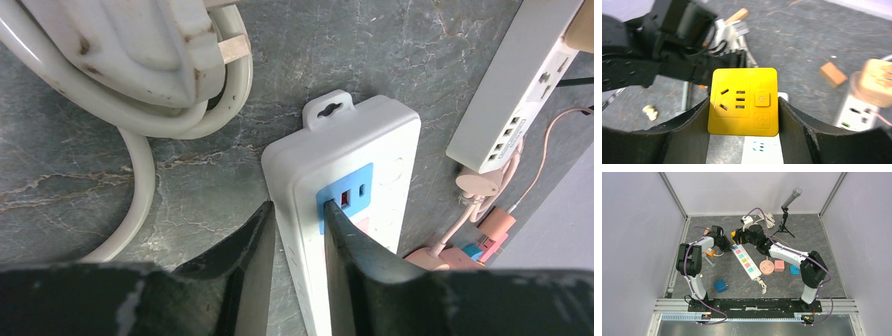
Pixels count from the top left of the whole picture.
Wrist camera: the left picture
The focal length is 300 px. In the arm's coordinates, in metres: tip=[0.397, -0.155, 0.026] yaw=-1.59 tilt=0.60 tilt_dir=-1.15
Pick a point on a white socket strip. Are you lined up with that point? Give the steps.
White socket strip: pixel (350, 150)
Where the gripper would land if it went straight down: (297, 206)
Offset right in the image ≈ 0.023 m
Offset up in the image ≈ 0.029 m
Image right, in the arm's axes = (cos(yaw), sin(yaw)) = (cos(-1.59), sin(-1.59)) = (-0.019, -1.000)
Image up, in the arm's axes = (-sin(yaw), cos(yaw)) = (1.000, -0.019)
Move = offset right · image right + offset up · image up = 0.023 · (-0.019, -1.000) + 0.029 · (1.000, -0.019) = (0.029, -0.024) m
New position = tip + move = (0.397, -0.155) + (0.029, -0.024) = (0.426, -0.179) m
Length of the move = √(0.029² + (-0.024)²) = 0.038 m
Lined up (within 0.02 m)? 0.038 ≥ 0.02, so no
